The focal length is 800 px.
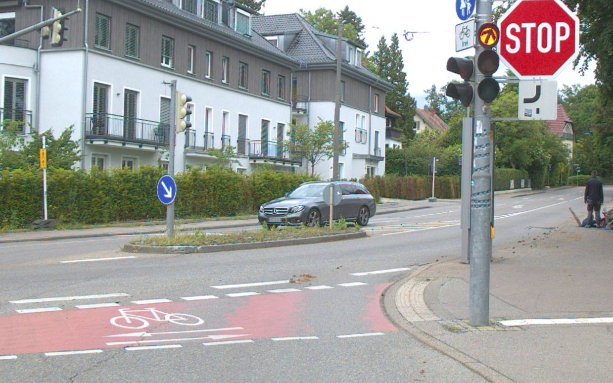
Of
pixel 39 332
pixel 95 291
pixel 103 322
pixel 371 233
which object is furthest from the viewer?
pixel 371 233

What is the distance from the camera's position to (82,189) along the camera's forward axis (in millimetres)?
28709

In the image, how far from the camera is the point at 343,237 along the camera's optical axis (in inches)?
833

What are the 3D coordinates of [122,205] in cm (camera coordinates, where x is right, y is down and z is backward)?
(-681, 49, -3001)

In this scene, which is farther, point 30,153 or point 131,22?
point 131,22

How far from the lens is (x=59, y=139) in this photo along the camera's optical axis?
118 ft

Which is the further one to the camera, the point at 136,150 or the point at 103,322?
the point at 136,150

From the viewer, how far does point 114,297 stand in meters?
10.6

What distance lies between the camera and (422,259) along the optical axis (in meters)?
16.3

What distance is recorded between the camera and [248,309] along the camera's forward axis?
32.0 feet

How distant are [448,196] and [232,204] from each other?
31.8 meters

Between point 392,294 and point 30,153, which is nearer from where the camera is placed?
point 392,294

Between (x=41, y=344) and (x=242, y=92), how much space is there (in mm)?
41122

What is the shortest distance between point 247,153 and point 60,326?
133ft

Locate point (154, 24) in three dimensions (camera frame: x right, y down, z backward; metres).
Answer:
(-7.57, -7.92, -40.15)

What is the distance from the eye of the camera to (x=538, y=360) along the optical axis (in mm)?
6943

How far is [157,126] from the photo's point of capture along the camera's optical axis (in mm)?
40508

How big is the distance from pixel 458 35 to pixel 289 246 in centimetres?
1056

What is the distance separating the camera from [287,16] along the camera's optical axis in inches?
2655

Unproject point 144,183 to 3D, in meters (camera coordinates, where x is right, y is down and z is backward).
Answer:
(-6.16, -0.28, -30.83)

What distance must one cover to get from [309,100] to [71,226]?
111 feet

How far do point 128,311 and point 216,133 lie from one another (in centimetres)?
3635

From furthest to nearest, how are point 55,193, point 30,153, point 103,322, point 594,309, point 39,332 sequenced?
point 30,153, point 55,193, point 594,309, point 103,322, point 39,332
